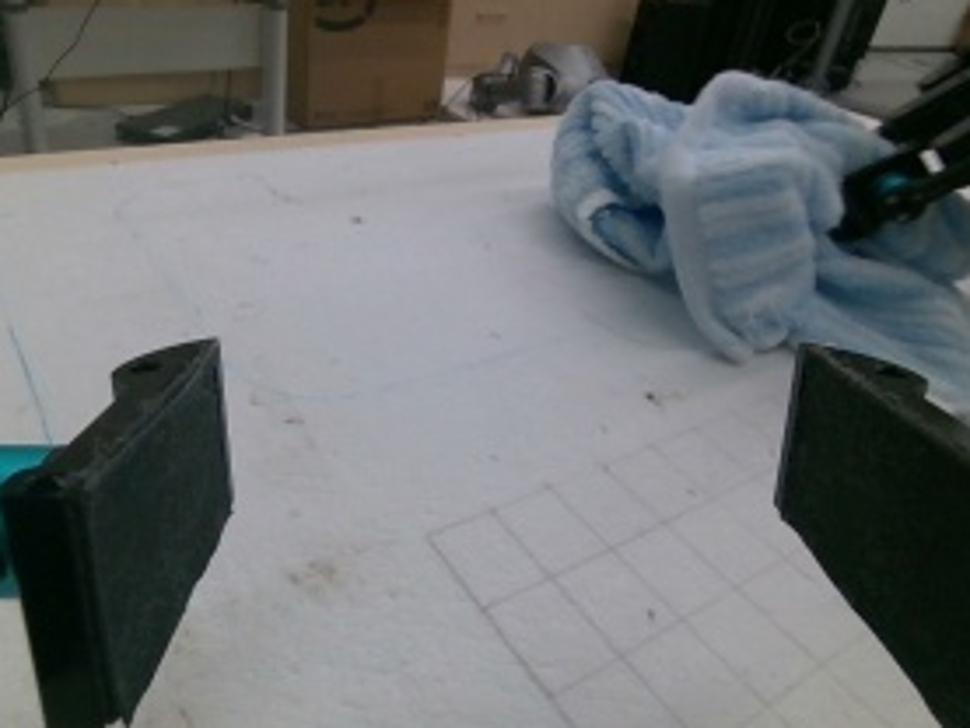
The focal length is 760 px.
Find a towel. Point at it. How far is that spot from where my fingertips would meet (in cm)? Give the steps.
Where the fingertips would meet: at (495, 400), depth ≈ 11.4 cm
Towel: at (695, 187), depth ≈ 27.3 cm
Forward = object depth - fingertip depth = 27.3 - 11.4 = 15.9 cm
Right of the fingertips ≈ 8.5 cm
Down from the fingertips ≈ -6.6 cm
Straight-line distance = √(forward² + right² + down²) = √(15.9² + 8.5² + (-6.6)²) = 19.2 cm
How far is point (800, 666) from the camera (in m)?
0.166
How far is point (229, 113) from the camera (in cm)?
225.8
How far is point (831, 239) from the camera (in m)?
0.303
